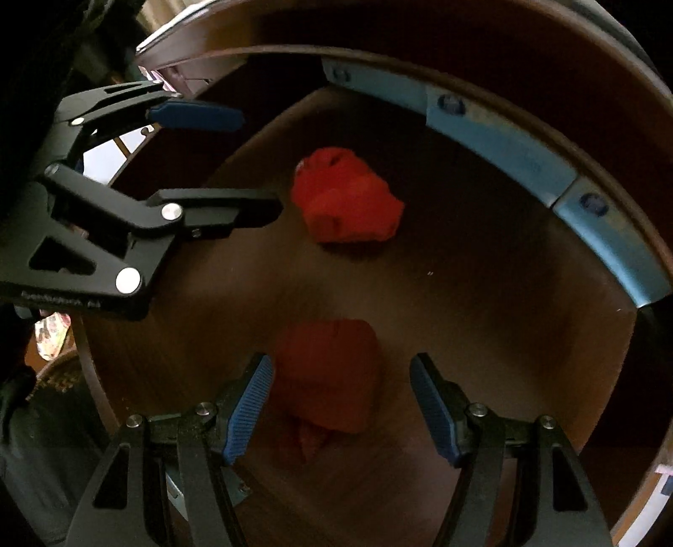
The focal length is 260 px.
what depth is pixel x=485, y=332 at About 0.132 m.
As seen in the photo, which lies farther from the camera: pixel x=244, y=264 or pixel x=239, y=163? Pixel x=239, y=163.
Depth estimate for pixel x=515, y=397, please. About 0.116 m.
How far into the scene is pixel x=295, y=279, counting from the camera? About 0.157 m.
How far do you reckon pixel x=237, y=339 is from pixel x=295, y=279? About 0.052 m.
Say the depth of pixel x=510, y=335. About 0.128 m.
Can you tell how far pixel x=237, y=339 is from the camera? About 0.149 m.
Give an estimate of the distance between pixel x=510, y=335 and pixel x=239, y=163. About 0.250 m.
